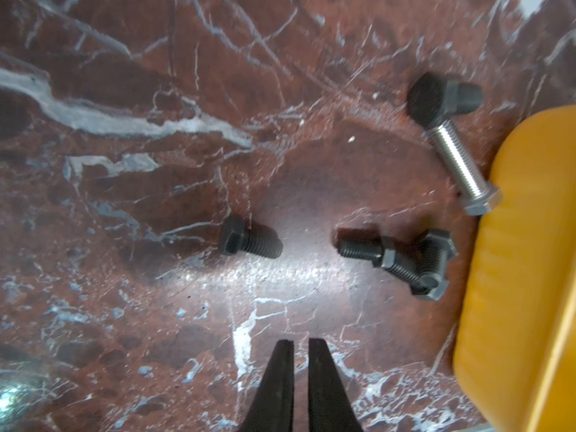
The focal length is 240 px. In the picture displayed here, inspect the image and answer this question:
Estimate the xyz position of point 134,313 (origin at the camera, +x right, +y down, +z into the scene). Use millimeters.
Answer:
(-80, 48, 132)

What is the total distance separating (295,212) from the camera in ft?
0.456

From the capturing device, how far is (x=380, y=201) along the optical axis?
15.1 centimetres

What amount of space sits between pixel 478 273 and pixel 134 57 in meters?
0.236

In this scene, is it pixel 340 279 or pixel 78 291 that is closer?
pixel 78 291

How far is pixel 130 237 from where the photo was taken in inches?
4.82

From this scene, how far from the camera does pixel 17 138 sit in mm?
104

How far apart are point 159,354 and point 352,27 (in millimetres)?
196

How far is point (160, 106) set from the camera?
112mm

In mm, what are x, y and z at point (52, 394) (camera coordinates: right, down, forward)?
(-122, 87, 133)

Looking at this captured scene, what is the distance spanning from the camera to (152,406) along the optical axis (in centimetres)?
14.8

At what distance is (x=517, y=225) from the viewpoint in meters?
0.140

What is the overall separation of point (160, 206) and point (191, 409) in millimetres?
122

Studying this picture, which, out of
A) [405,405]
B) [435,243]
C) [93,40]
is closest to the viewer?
[93,40]

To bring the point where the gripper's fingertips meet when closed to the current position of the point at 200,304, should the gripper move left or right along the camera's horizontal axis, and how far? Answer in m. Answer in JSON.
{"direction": "left", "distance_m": 0.054}

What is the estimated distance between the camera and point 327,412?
2.38 inches

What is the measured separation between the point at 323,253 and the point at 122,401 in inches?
5.47

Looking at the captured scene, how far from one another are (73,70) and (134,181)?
45mm

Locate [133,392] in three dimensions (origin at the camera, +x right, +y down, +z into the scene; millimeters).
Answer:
(-87, 94, 143)

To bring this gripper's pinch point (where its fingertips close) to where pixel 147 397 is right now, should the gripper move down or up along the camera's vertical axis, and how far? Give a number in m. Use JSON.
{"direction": "down", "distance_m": 0.049}

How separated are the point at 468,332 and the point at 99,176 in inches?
9.99

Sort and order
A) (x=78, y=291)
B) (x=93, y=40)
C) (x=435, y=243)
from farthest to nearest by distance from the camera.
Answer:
(x=435, y=243) → (x=78, y=291) → (x=93, y=40)

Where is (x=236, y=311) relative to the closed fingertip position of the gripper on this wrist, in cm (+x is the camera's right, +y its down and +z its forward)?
(-3.5, 0.3, 5.0)

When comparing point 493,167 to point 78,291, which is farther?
point 493,167

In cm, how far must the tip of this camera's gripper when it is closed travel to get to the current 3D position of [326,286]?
6.5

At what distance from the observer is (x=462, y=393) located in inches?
8.78
